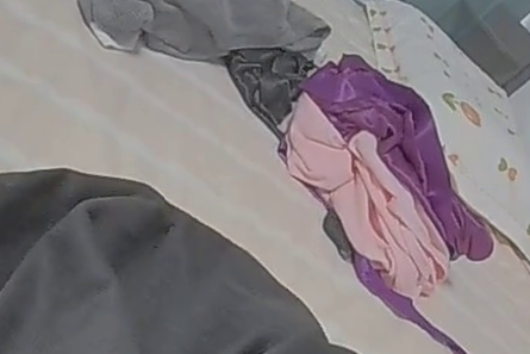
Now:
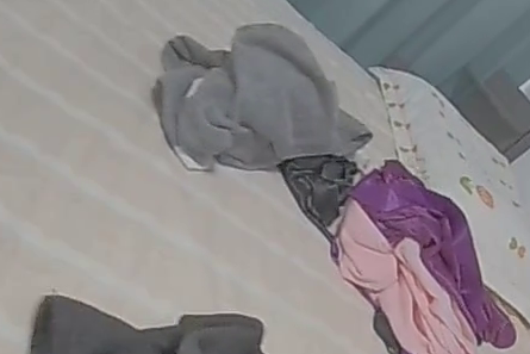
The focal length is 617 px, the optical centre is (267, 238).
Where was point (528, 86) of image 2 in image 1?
[529, 19]
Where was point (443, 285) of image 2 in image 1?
[405, 184]
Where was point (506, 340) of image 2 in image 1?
[482, 251]
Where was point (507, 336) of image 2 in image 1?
[483, 247]
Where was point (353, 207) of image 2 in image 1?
[304, 101]
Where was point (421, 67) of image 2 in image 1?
out of view
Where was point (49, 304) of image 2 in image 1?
out of view
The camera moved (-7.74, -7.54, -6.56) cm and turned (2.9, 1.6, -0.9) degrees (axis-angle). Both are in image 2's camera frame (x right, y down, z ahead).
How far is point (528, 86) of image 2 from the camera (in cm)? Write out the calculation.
Match in image 1: (529, 19)
Lens distortion: too large to triangulate
Depth by eye ≈ 181.8 cm
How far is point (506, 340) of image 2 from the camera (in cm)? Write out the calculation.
Match in image 1: (482, 251)
Lens distortion: too large to triangulate
Depth by eye ≈ 71.8 cm
